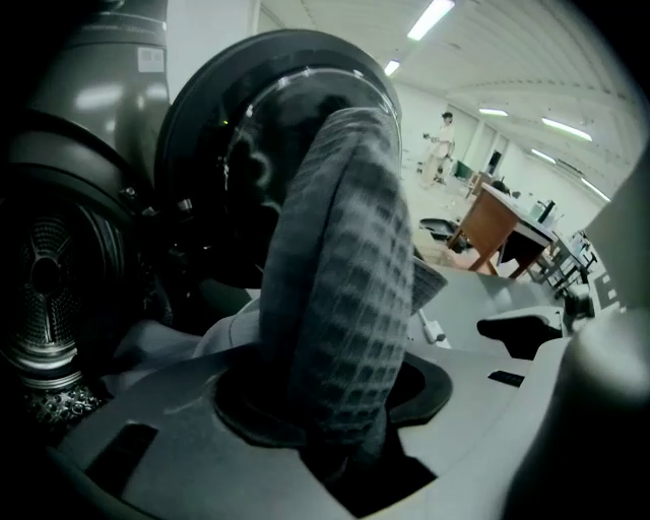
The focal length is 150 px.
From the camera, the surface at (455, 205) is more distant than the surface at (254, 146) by 2229 millimeters.
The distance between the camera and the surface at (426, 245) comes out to 1119 millimeters.
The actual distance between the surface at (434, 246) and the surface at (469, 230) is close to 311 millimeters.
